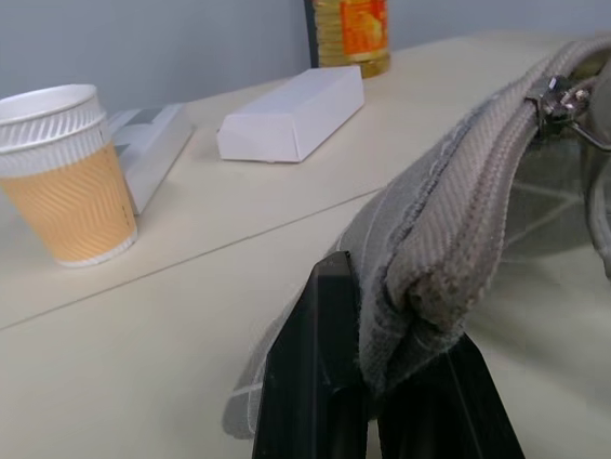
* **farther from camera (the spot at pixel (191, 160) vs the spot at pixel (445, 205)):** spot at pixel (191, 160)
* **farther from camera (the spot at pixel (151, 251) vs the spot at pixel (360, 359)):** spot at pixel (151, 251)
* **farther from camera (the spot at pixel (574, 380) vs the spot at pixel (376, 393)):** spot at pixel (574, 380)
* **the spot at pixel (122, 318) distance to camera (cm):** 22.8
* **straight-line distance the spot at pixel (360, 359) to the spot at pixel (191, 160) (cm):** 37.1
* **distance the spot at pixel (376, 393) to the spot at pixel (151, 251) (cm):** 24.4
